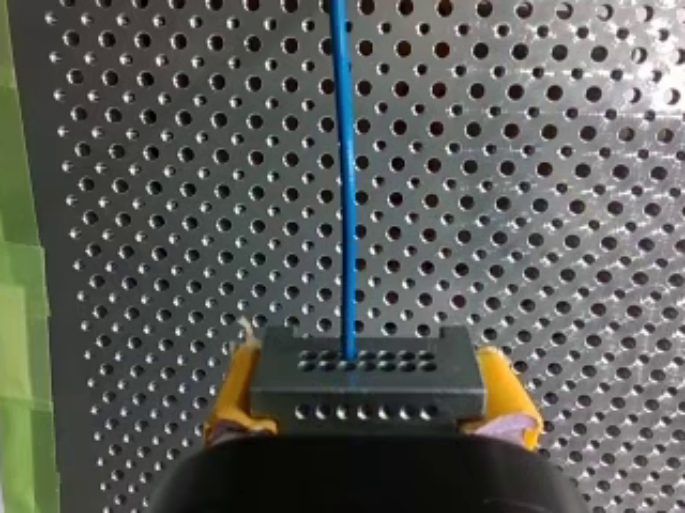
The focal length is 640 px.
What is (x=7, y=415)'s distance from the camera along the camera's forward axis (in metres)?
0.44

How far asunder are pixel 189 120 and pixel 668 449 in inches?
13.79

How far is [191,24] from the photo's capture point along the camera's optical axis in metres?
0.35

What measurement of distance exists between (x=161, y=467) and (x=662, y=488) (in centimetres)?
32.9

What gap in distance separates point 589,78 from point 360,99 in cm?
12.0

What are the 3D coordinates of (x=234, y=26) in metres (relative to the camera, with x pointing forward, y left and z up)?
(0.349, 0.057, 0.122)

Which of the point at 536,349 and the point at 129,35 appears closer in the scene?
the point at 129,35

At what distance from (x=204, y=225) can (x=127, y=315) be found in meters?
0.08

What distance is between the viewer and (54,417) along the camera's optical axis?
43.2cm

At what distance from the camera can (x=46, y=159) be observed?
0.38 meters

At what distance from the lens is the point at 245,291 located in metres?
0.39

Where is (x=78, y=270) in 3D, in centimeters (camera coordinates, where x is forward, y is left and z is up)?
(39.8, 16.1, -0.9)

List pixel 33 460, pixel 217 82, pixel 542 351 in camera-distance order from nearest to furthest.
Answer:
pixel 217 82 < pixel 542 351 < pixel 33 460

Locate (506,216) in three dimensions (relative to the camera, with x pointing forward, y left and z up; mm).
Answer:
(362, -92, 22)

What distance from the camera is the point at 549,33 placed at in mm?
331

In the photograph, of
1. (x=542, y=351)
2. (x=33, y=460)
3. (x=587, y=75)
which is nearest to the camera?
(x=587, y=75)

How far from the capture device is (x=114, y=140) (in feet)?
1.22

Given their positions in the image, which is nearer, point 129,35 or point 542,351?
point 129,35

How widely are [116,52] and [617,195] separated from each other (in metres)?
0.28

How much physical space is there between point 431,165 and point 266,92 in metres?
0.10

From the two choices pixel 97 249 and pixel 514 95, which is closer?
pixel 514 95

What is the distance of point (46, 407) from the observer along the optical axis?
43.1 cm

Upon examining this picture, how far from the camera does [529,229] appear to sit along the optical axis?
14.26 inches
